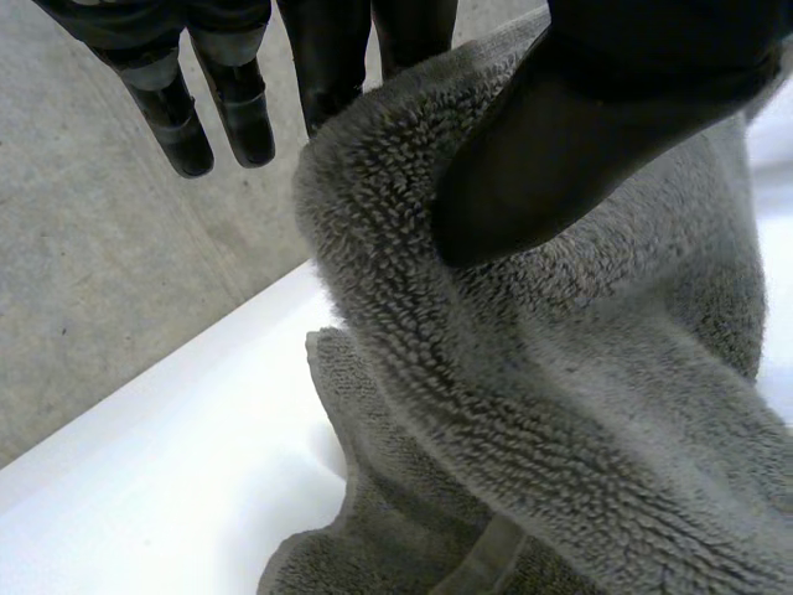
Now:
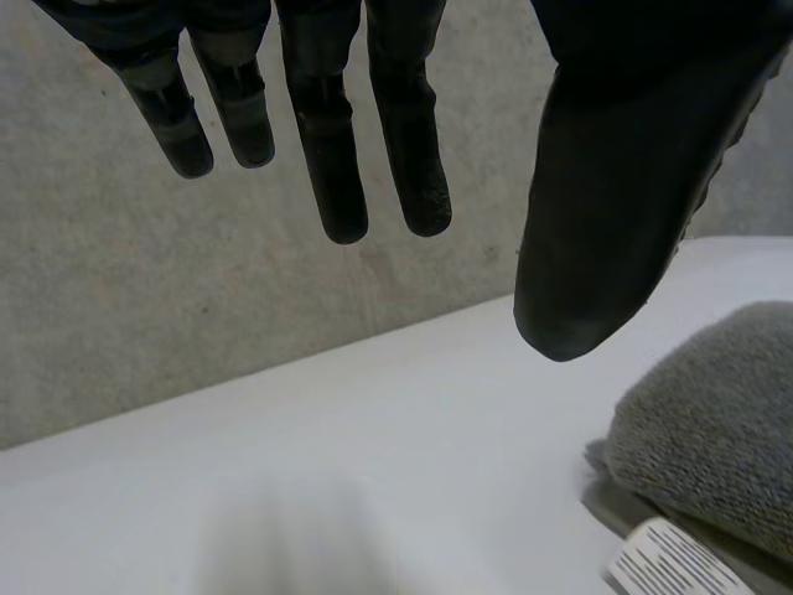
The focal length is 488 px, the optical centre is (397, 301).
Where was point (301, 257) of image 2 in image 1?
[147, 250]
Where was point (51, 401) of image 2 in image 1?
out of view
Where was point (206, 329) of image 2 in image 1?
[73, 349]
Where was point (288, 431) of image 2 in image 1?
[196, 409]
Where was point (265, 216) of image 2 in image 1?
[94, 221]
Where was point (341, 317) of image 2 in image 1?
[207, 295]
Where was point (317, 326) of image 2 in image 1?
[187, 311]
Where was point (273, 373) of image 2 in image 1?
[159, 367]
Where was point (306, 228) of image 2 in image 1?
[142, 221]
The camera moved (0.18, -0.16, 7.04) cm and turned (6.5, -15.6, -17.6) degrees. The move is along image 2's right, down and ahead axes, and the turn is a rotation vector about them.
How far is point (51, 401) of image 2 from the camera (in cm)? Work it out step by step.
Match in image 1: out of view, so can't triangulate
Depth ≈ 58.1 cm
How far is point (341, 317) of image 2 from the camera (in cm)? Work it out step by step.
Match in image 1: (207, 295)
Lens distortion: small
With the camera's turn undone = (207, 295) rotated by (-6.5, 15.6, 17.6) degrees = (348, 314)
Shift in x = 348 - 341 = 7 px, too small to triangulate
Depth ≈ 68.8 cm
